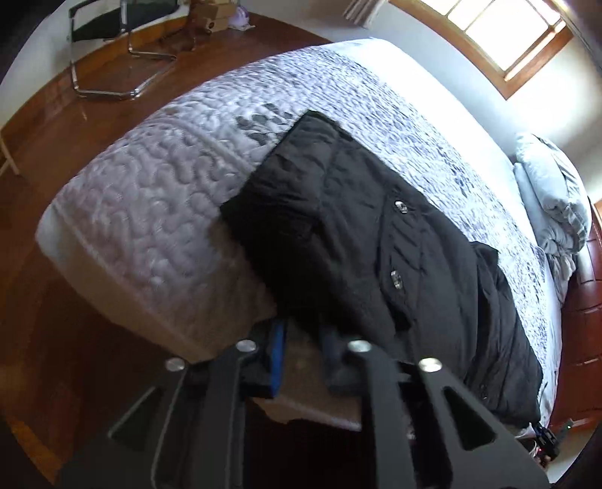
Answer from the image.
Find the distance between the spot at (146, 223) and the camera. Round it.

approx. 6 inches

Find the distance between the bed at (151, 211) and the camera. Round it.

approx. 6 inches

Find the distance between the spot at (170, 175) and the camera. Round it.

approx. 7 inches

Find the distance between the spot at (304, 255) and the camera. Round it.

approx. 5 inches

